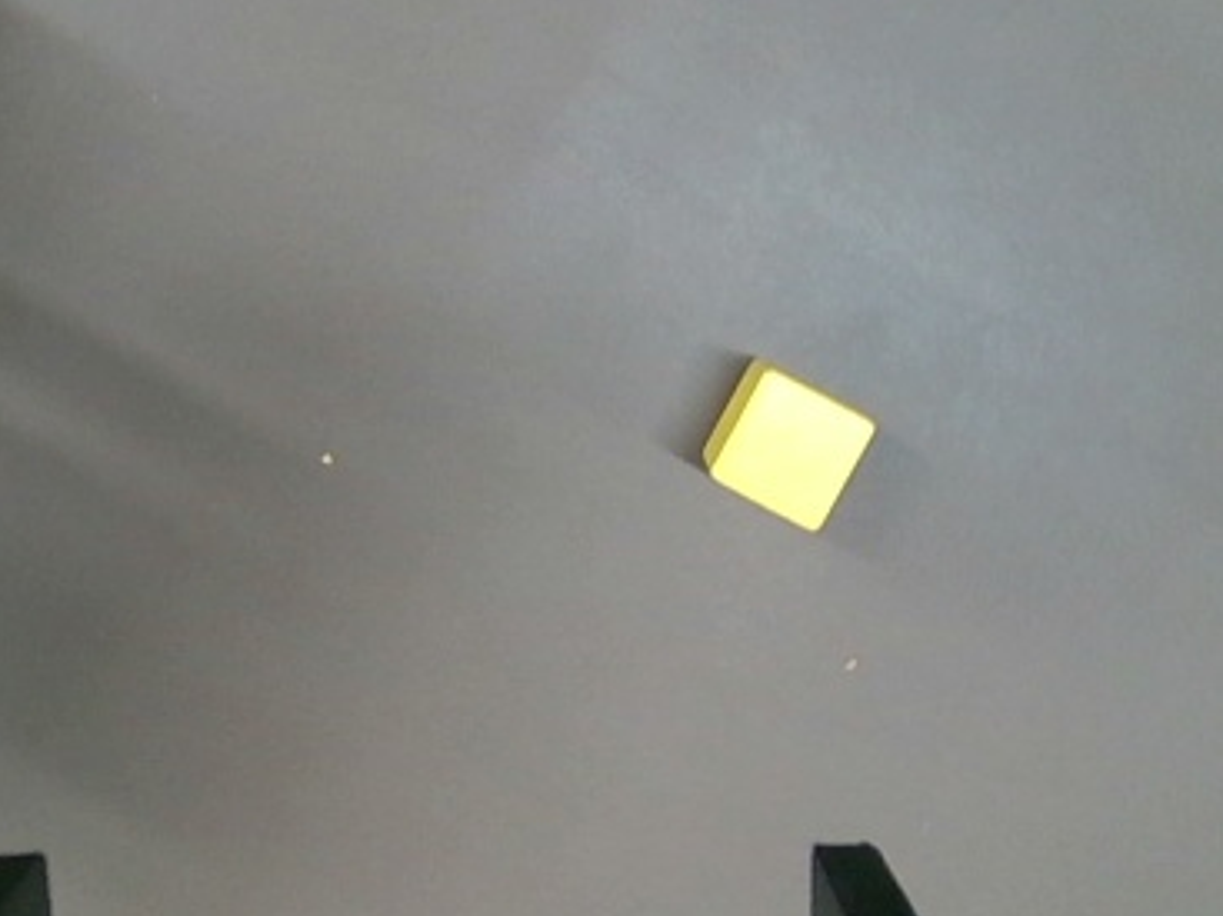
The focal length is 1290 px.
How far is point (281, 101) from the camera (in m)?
0.547
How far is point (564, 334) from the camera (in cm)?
55.0
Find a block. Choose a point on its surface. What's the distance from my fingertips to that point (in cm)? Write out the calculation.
Where the fingertips would meet: pixel (433, 870), depth ≈ 16.4 cm
Block: pixel (788, 444), depth ≈ 50.8 cm
Forward = object depth − fingertip depth = 50.8 − 16.4 = 34.4 cm
Right of the fingertips ≈ 11.7 cm
Down from the fingertips ≈ -4.3 cm
Distance = √(forward² + right² + down²) = √(34.4² + 11.7² + (-4.3)²) = 36.6 cm
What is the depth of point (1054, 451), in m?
0.541
